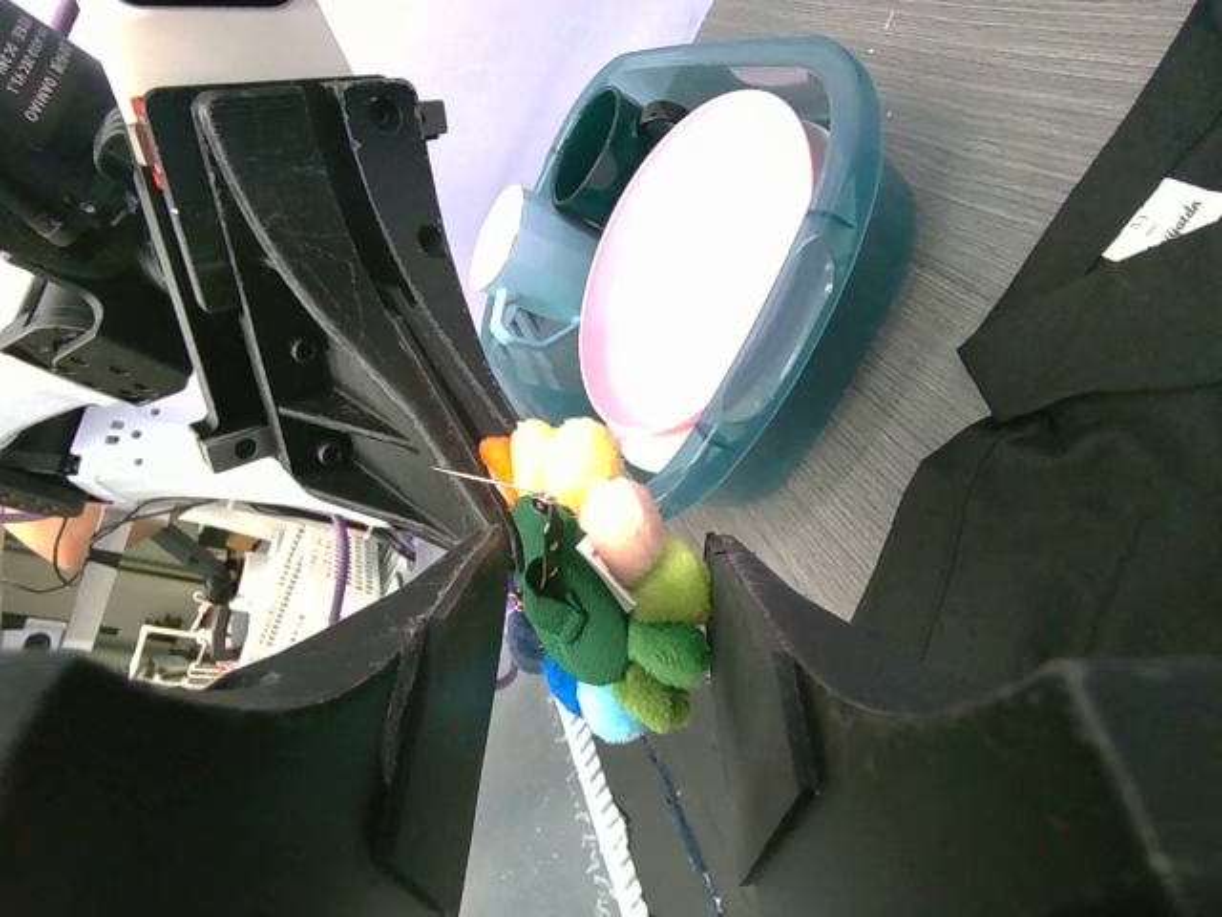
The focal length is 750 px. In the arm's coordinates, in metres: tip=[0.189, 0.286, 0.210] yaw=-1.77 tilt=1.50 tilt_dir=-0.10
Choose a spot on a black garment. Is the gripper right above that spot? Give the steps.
Black garment: at (1058, 533)
Spot straight below the gripper: (599, 547)
Error right in the picture ≈ 0.013 m
Error up in the picture ≈ 0.054 m
Picture right, in the arm's axes = (cos(yaw), sin(yaw)) = (cos(-1.77), sin(-1.77)) = (-0.198, -0.980)
Picture up, in the arm's axes = (-sin(yaw), cos(yaw)) = (0.980, -0.198)
Move = error right × picture right + error up × picture up = 0.013 × (-0.198, -0.980) + 0.054 × (0.980, -0.198) = (0.050, -0.023) m
Goal = tip + move = (0.189, 0.286) + (0.050, -0.023) = (0.239, 0.263) m
Distance to move = √(0.050² + (-0.023)²) = 0.055 m
Lined up (within 0.02 m)? 0.055 ≥ 0.02, so no
